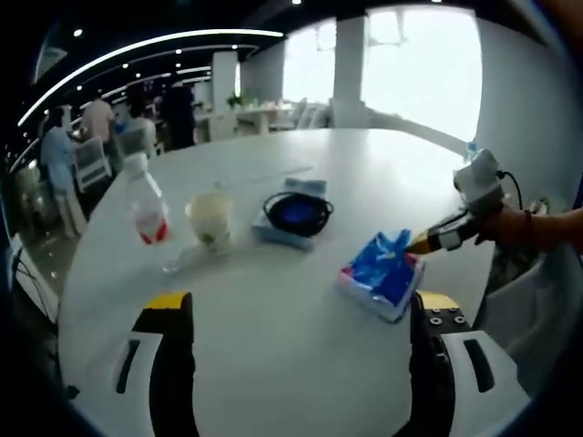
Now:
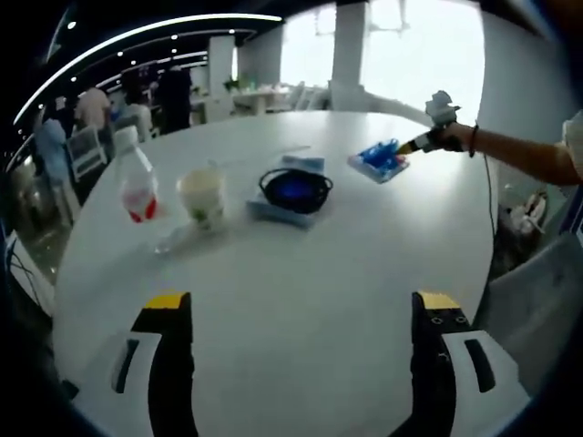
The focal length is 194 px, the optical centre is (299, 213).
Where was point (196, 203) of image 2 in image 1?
[205, 227]
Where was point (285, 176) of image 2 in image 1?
[288, 199]
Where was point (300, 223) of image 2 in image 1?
[301, 246]
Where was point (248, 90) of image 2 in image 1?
[251, 107]
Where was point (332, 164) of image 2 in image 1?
[334, 185]
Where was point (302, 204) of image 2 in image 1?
[304, 228]
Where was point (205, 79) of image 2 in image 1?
[209, 94]
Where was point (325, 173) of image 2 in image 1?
[327, 196]
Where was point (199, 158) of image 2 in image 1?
[204, 179]
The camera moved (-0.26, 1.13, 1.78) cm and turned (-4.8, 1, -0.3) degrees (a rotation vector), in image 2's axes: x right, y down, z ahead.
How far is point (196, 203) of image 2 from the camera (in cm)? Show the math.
Same point in image 1: (205, 227)
Lens distortion: too large to triangulate
Depth ≈ 21.5 cm
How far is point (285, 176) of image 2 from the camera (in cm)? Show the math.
Same point in image 1: (288, 199)
Lens distortion: small
Without the rotation = (288, 199) rotated by (4.8, -1, 0.3) degrees = (285, 182)
Shift in y = 182 − 176 = 6 px, too small to triangulate
Depth ≈ 34.7 cm
